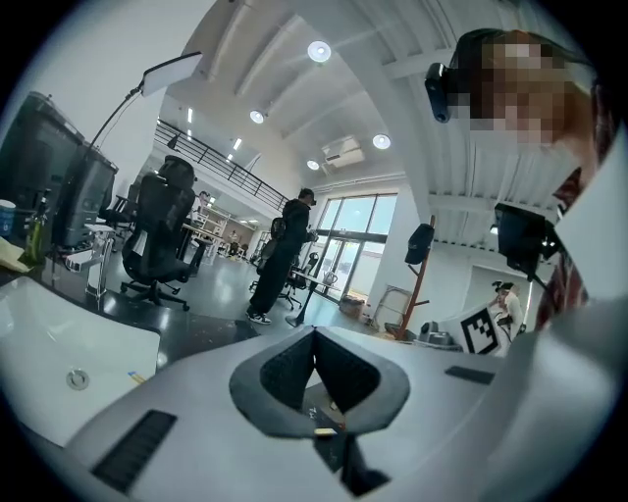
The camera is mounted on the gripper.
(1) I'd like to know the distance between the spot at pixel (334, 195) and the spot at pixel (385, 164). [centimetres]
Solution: Around 259.7 cm.
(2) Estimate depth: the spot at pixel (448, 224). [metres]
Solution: Around 2.289 m.
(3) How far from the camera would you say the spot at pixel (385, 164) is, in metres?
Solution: Around 4.573 m.
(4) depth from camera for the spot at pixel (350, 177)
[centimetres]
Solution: Around 550.4 cm.
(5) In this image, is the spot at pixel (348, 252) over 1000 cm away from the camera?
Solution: No.
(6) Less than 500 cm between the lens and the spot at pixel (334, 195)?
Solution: No.
